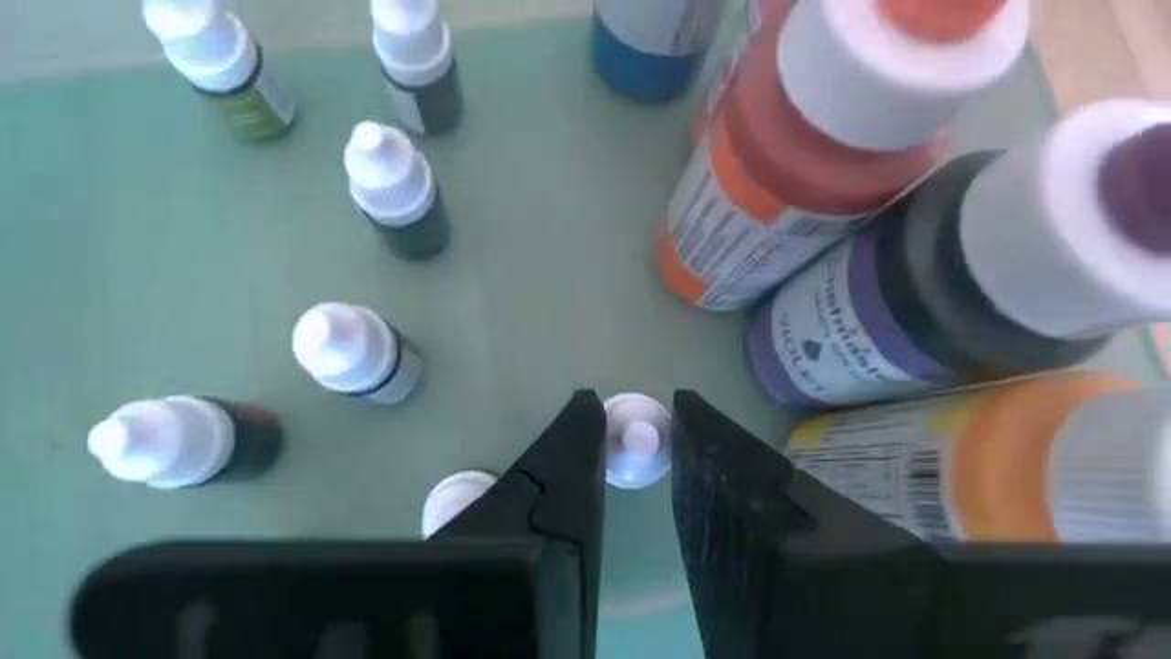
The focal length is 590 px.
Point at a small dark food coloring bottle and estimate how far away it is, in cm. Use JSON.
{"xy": [412, 35], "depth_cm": 13.1}
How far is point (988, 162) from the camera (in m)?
0.08
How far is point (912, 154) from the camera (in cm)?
8.5
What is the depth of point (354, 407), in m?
0.15
